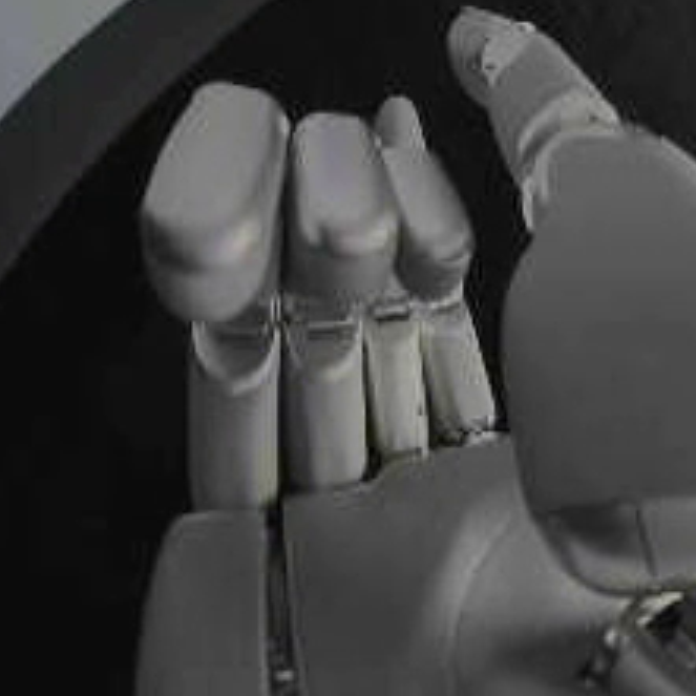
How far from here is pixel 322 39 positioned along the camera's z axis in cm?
68.7

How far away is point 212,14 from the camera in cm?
25.4

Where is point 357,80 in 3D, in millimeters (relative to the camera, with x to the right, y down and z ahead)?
(1, -373, 693)

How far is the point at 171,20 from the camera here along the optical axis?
0.746 feet

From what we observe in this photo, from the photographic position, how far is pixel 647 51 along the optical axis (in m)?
0.814

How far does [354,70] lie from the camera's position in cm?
69.4

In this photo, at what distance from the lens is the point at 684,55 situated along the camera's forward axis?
0.848 m

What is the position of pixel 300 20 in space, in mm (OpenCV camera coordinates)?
(-114, -458, 681)

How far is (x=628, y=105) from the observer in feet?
2.562

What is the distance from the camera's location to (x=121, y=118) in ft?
0.838

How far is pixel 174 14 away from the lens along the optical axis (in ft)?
0.739
